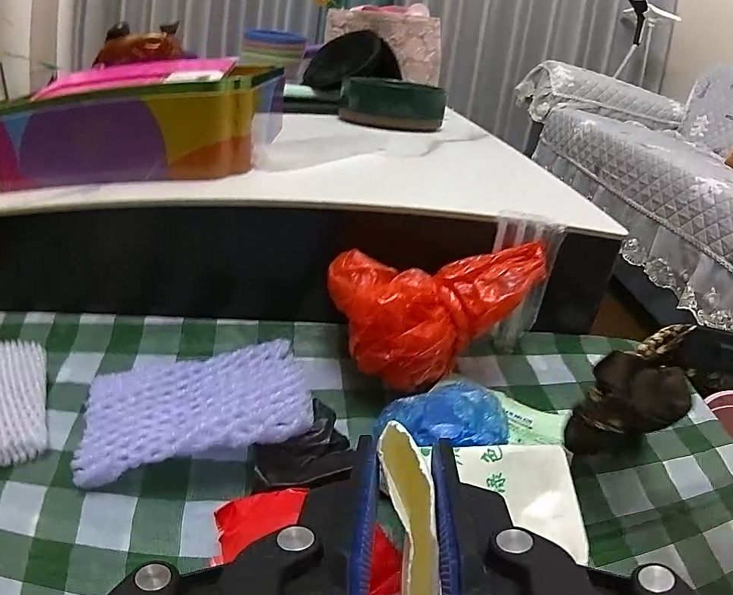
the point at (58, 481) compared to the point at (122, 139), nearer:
the point at (58, 481)
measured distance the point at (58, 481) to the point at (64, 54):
6.5 ft
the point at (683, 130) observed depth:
5.0 ft
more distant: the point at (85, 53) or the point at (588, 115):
the point at (85, 53)
